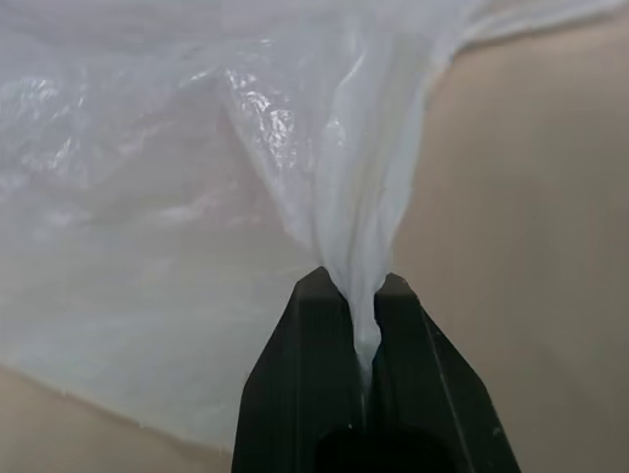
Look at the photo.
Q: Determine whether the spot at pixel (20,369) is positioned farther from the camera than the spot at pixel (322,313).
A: yes
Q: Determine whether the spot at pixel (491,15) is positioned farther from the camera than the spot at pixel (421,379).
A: yes
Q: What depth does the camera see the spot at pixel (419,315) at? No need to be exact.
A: 7 cm
